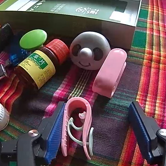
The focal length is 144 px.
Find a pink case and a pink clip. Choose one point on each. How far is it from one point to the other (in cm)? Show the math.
Pink case: at (109, 73), depth ≈ 12.5 cm
Pink clip: at (78, 127), depth ≈ 11.3 cm
Gap in the image plane ≈ 5.3 cm
Depth gap = 12.5 - 11.3 = 1.2 cm
Distance = √(gap in the image plane² + depth gap²) = √(5.3² + 1.2²) = 5.4 cm
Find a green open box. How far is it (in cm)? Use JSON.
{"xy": [60, 18], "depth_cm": 16.8}
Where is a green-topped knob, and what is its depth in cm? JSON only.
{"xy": [33, 38], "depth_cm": 14.5}
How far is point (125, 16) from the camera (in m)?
0.22
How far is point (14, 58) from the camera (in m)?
0.16
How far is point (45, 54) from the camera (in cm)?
13.1
